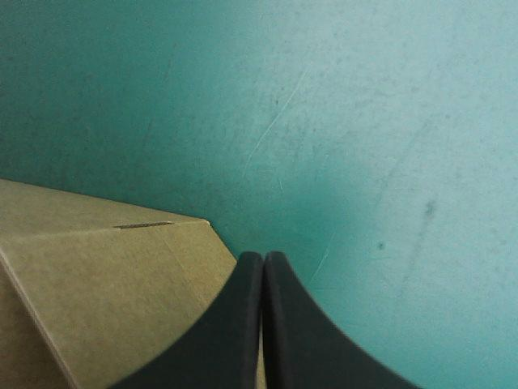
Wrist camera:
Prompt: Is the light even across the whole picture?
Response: No, the upper left is darker while the right side is brighter.

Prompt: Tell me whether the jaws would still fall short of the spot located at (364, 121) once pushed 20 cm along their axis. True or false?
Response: false

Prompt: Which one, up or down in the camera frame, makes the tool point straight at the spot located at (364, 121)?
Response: up

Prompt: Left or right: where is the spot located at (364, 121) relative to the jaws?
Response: right

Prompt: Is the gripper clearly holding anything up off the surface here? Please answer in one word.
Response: No

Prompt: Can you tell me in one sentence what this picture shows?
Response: Dark gripper tips reach in from the bottom edge beside a brown cardboard object on a scuffed teal surface.

